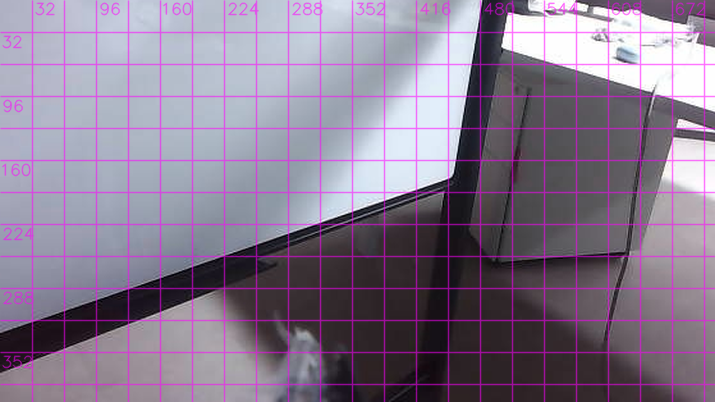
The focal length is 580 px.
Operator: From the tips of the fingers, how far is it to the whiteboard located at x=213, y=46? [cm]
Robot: 40.9 centimetres
